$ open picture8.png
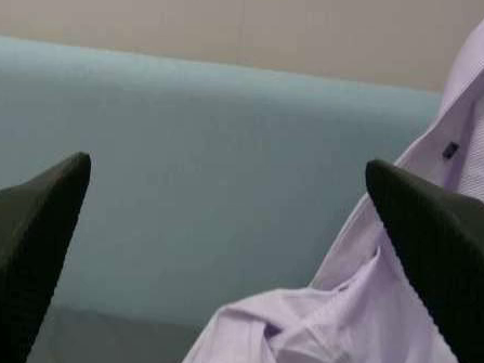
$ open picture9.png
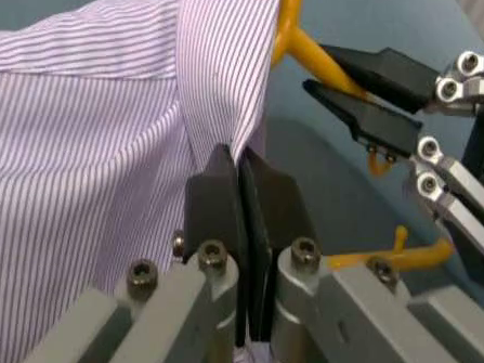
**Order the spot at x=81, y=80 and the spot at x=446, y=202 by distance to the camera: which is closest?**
the spot at x=81, y=80

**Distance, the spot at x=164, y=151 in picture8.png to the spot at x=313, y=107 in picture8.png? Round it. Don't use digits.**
twenty-eight centimetres

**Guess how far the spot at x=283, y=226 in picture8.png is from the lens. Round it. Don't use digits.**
seventy centimetres

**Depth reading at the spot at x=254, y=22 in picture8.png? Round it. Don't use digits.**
sixty-eight centimetres

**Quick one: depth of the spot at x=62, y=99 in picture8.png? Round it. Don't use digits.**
sixty centimetres

